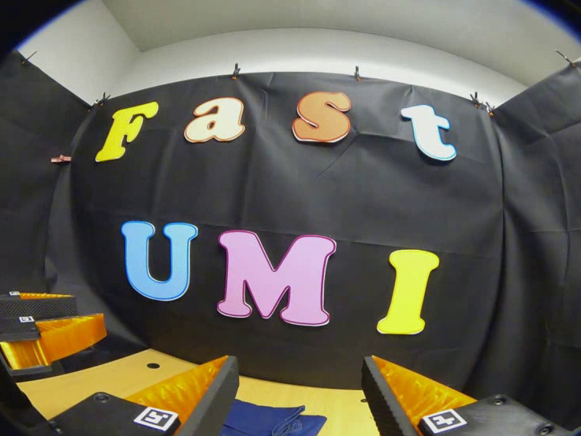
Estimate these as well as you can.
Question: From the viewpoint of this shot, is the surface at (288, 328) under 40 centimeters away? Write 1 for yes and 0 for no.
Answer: 0

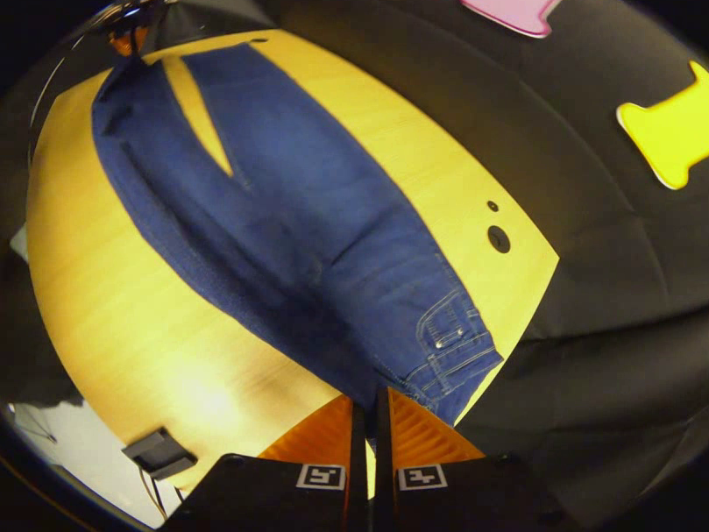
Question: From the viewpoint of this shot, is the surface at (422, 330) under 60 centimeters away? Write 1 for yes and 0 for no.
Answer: 1

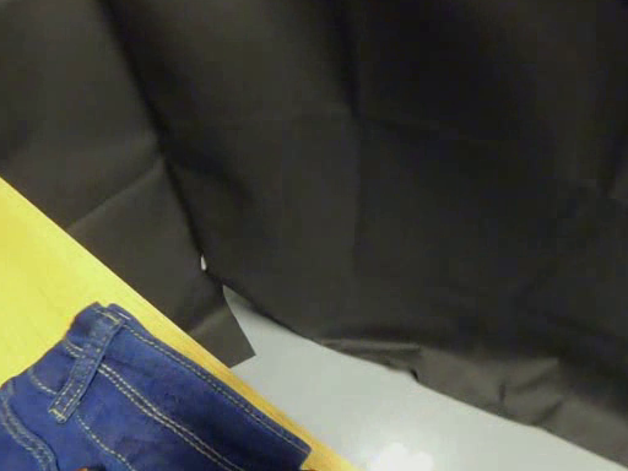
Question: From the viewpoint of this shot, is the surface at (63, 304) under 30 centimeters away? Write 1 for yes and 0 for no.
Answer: 1

